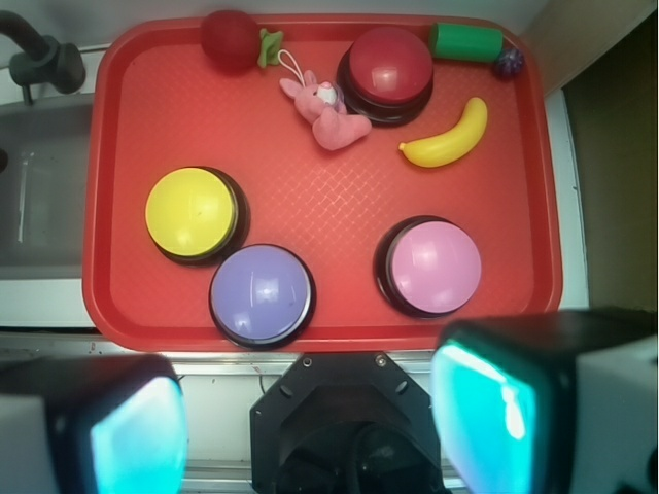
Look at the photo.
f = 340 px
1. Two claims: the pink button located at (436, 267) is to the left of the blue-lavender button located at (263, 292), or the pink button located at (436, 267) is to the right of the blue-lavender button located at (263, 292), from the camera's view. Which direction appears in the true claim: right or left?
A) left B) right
B) right
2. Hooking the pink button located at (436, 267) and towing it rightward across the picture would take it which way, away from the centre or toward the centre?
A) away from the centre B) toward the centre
A) away from the centre
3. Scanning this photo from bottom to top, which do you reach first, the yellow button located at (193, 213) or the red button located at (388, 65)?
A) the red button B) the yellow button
B) the yellow button
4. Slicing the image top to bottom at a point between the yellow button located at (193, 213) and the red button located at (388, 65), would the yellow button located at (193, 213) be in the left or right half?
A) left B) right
A) left
